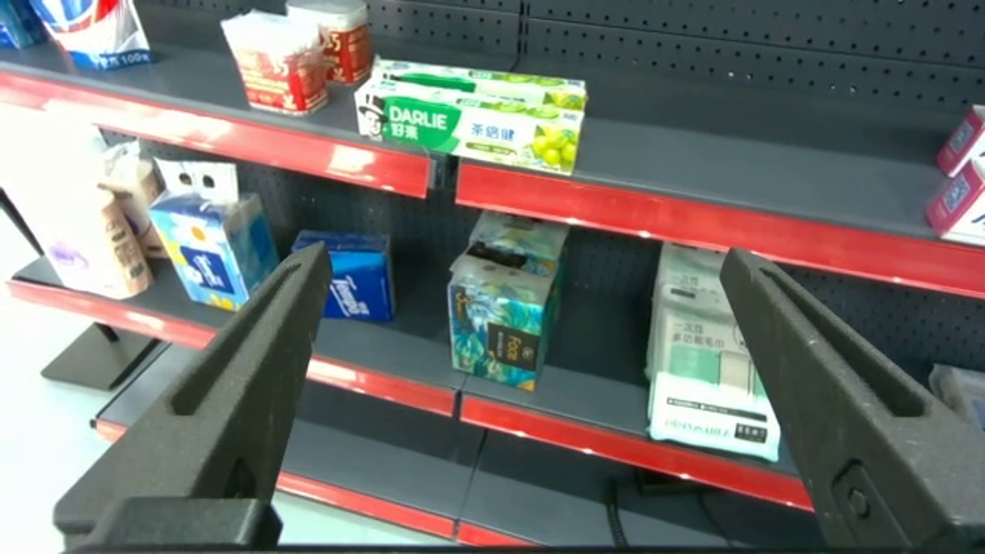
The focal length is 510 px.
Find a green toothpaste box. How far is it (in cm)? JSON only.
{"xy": [464, 123], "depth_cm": 48.1}
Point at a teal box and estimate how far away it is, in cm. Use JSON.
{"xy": [217, 239], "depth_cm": 76.4}
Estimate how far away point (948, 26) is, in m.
0.578
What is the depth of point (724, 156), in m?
0.521
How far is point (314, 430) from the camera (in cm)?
113.0
